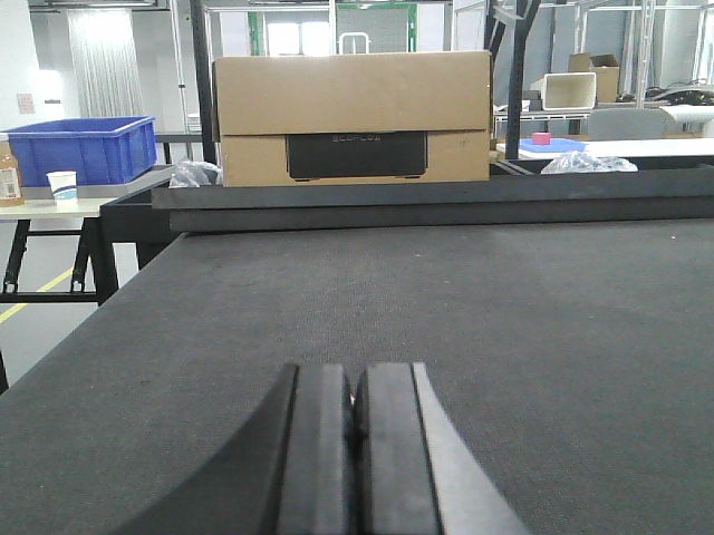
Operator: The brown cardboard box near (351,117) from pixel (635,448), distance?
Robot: About 0.773 m.
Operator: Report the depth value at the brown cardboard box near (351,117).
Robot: That's 1.024 m.
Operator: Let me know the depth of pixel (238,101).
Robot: Somewhere near 1.009 m.
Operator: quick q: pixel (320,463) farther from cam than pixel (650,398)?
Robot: No.
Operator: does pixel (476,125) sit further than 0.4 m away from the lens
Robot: Yes.
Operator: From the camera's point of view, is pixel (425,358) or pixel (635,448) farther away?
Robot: I'd go with pixel (425,358).
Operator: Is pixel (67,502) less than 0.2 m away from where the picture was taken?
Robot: No.
